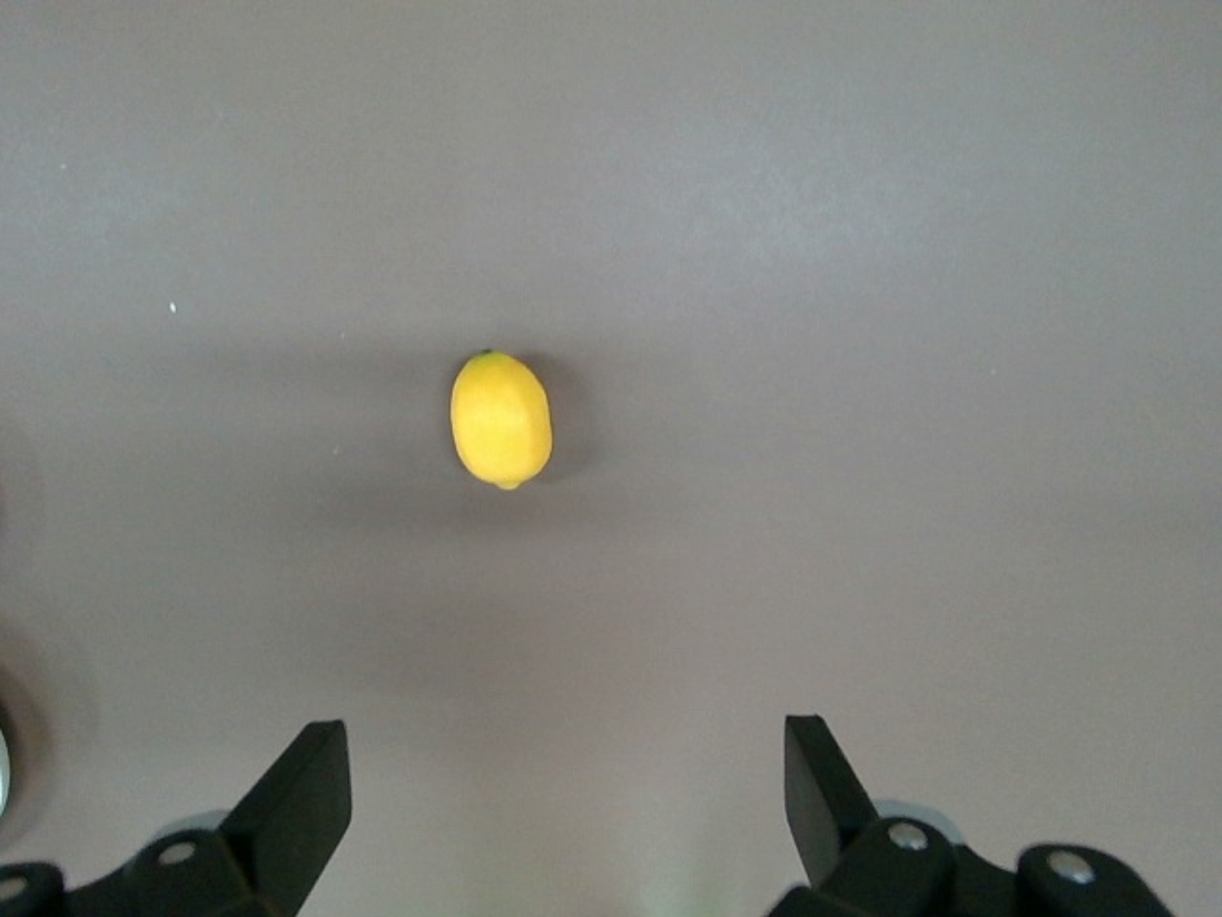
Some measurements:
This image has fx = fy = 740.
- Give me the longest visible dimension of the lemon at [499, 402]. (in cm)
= 8.8
